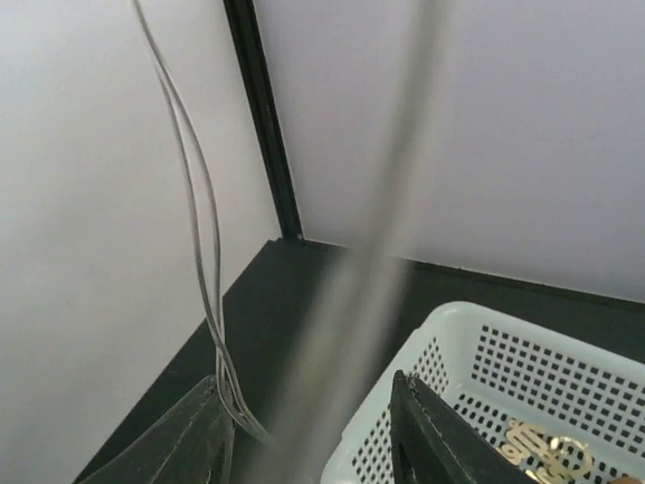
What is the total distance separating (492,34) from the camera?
1.668 ft

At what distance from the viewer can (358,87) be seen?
62.1 cm

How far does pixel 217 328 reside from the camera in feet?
2.083

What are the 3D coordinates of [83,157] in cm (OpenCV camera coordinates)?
(-24.7, -8.8, 44.5)

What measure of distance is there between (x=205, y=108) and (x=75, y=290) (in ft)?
0.952

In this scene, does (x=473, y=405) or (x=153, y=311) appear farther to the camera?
(x=153, y=311)

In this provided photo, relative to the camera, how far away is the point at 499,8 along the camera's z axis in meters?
0.489

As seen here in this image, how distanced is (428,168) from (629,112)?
0.247 metres

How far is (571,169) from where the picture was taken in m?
0.564

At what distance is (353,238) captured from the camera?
31.79 inches

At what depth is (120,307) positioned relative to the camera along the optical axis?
519mm

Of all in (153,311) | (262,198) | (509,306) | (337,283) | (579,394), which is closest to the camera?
(579,394)

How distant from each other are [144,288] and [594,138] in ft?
1.906

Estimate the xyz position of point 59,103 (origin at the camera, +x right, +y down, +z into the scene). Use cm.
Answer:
(-25.2, -13.3, 41.3)

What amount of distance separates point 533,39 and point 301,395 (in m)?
0.498

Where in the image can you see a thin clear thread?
(192, 177)

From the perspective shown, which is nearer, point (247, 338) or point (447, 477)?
point (447, 477)

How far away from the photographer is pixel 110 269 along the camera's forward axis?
49.7 cm
